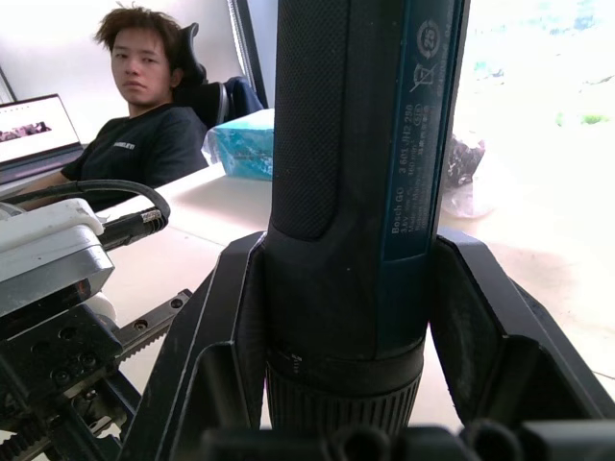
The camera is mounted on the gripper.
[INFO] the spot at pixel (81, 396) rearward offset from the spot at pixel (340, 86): 0.072 m.
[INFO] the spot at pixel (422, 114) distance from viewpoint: 0.063 m.
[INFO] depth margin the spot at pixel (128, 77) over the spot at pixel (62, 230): 0.990 m.
